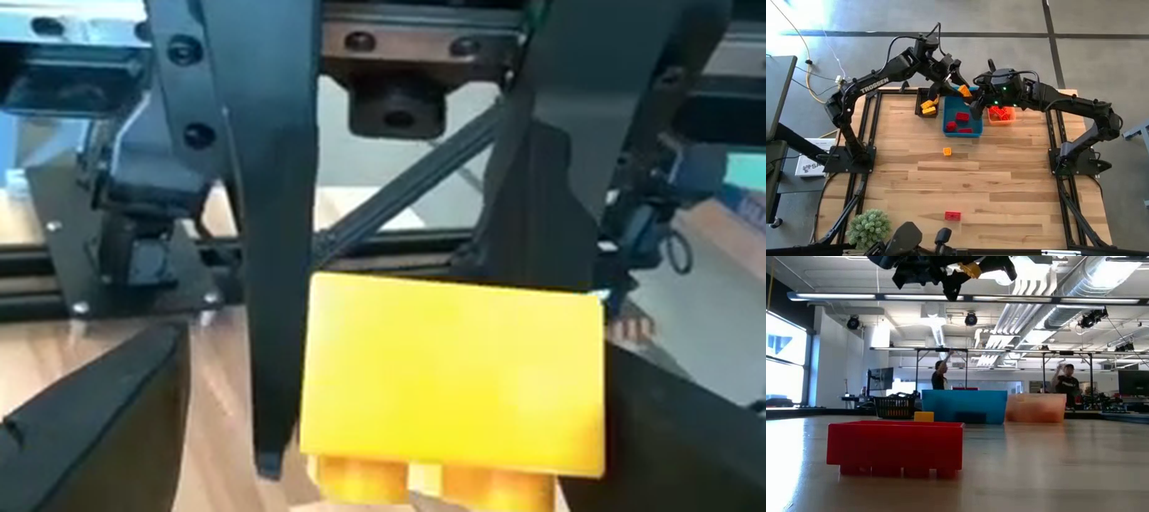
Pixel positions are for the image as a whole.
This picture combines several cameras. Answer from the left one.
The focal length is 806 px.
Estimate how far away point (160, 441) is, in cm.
9.1
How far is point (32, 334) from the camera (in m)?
0.617
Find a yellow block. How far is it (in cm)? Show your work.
Position in the image: (452, 366)
Edge pixels: (303, 384), (604, 409)
Size in the image = √((604 − 303)² + (409 − 384)²) = 302 px
Real size ≈ 3.3 cm
Depth = focal length × real size / size in the image = 806 × 3.3 / 302 = 8.8 cm
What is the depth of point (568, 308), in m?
0.092
